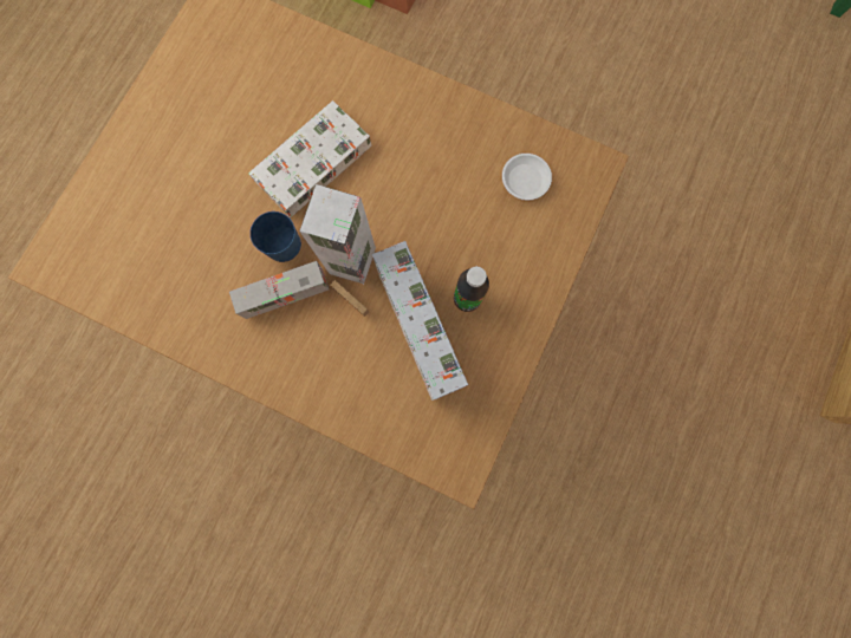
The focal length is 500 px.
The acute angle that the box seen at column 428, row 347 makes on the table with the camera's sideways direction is 67 degrees.
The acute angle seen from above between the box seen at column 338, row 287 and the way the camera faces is 50 degrees.
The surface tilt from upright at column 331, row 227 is 90 degrees.
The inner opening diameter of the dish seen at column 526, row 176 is 0.089 m.
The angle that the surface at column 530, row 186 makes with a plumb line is 90 degrees.
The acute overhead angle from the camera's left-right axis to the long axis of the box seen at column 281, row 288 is 20 degrees.
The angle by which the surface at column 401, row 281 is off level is 0 degrees.
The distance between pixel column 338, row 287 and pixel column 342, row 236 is 0.213 m.
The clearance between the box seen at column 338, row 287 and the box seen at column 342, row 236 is 0.014 m.
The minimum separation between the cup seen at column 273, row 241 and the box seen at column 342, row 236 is 0.065 m.
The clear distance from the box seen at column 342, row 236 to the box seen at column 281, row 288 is 0.010 m.
